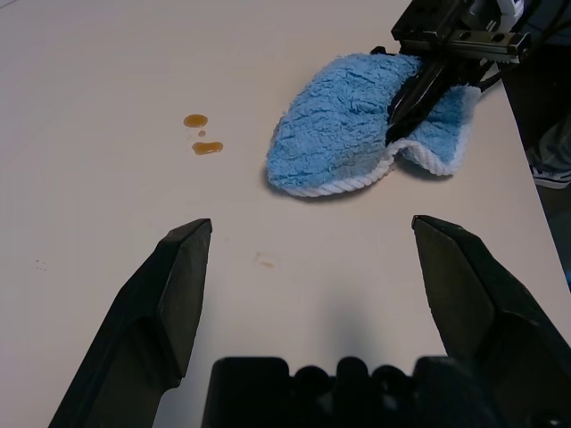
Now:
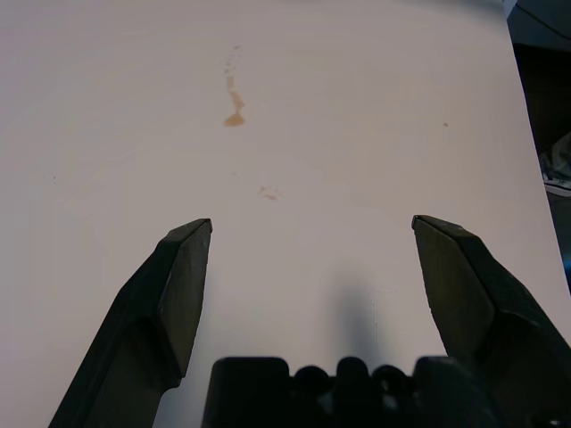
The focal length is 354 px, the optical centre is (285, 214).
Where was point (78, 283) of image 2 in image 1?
[76, 349]
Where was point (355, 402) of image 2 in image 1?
on the gripper
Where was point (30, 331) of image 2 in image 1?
[28, 408]
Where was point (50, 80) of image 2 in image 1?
[34, 134]
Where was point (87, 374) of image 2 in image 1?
on the gripper
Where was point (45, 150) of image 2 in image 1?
[33, 209]
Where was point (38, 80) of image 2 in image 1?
[23, 135]
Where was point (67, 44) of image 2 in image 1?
[49, 94]
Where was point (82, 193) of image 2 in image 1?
[74, 251]
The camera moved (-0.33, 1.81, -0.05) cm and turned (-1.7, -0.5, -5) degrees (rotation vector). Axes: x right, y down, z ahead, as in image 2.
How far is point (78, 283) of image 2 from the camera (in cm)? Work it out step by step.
Same point in image 1: (76, 349)
Lens distortion: small
Without the rotation = (76, 349) rotated by (1.7, 0.5, 5) degrees = (72, 318)
Parallax in y = 318 − 283 = 35 px
Pixels from centre = 318 − 214 = 104 px
Depth = (focal length × move down − pixels from centre × move ahead) / parallax = (354 × 1.81 − 104 × (-0.05)) / 35 = (640.74 − (-5.2)) / 35 = 645.94 / 35 = 18.5 cm
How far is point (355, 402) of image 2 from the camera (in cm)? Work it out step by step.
Same point in image 1: it moves with the camera, so can't triangulate
Depth ≈ 5.5 cm
